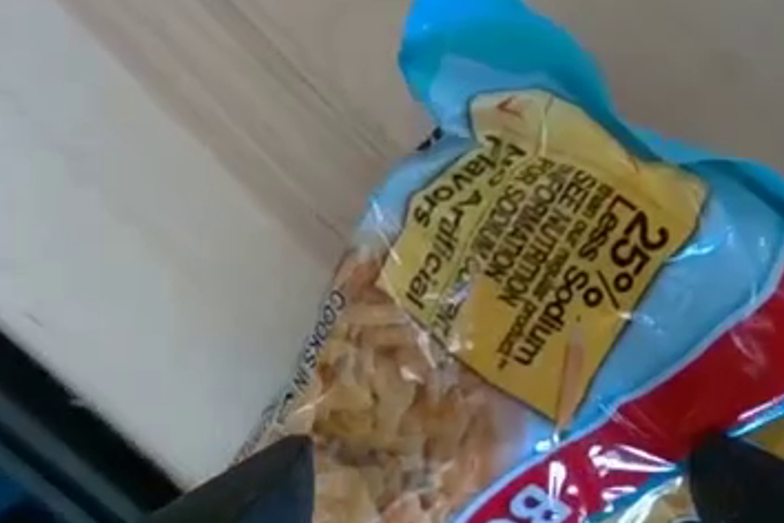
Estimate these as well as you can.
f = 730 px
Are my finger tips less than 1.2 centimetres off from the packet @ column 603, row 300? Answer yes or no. no
